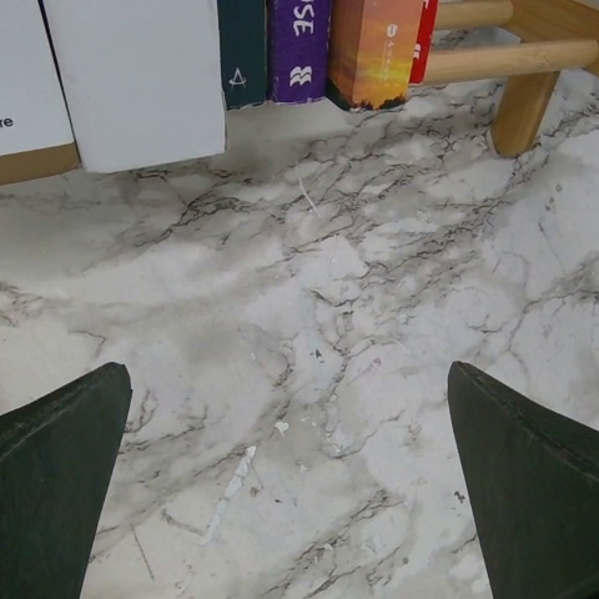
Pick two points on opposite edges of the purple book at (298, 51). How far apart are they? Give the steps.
Real size ≈ 2.1 cm
Endpoints: (268, 51), (327, 51)
Apparent size = 327 − 268 = 59 px
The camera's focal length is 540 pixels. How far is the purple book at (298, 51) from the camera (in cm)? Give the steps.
Depth = focal length × real size ÷ apparent size = 540 × 2.1 ÷ 59 = 19.2 cm
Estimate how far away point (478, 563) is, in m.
0.353
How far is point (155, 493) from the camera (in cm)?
28.1
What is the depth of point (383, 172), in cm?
34.2
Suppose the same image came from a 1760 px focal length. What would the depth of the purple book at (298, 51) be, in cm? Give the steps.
Depth = focal length × real size ÷ apparent size = 1760 × 2.1 ÷ 59 = 62.6 cm
